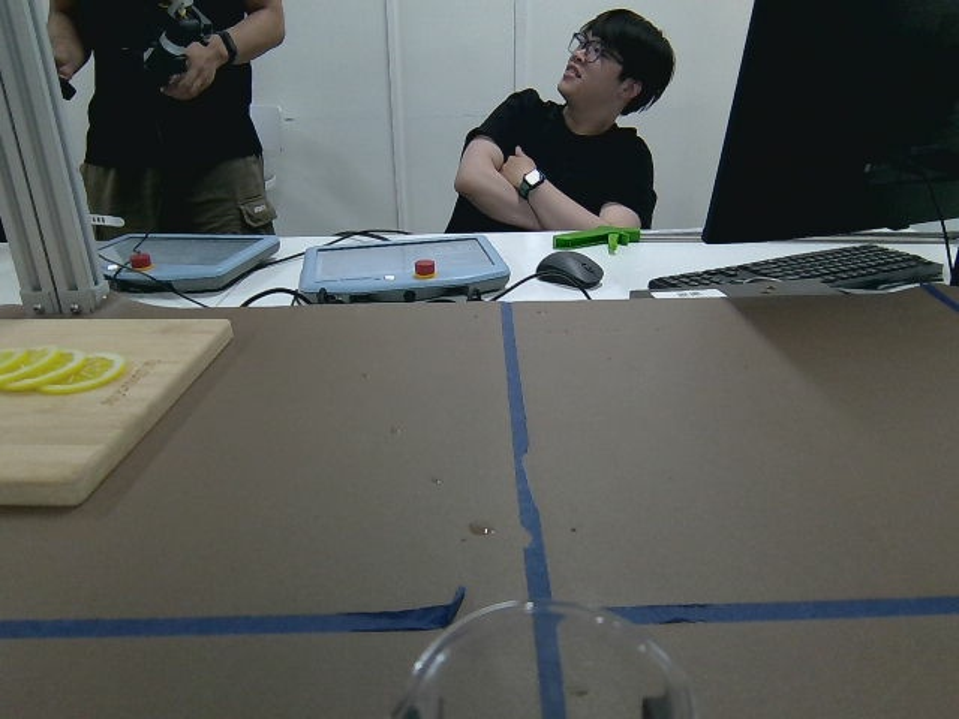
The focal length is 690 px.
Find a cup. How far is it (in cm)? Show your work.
Location: (517, 659)
Opposite edges: (418, 659), (669, 659)
Span in the image = 669 - 418 = 251 px
Real span ≈ 9.7 cm
Depth = focal length · real span / span in the image = 690 · 9.7 / 251 = 26.7 cm
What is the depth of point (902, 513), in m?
0.355
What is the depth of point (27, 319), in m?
0.576
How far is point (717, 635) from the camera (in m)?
0.282
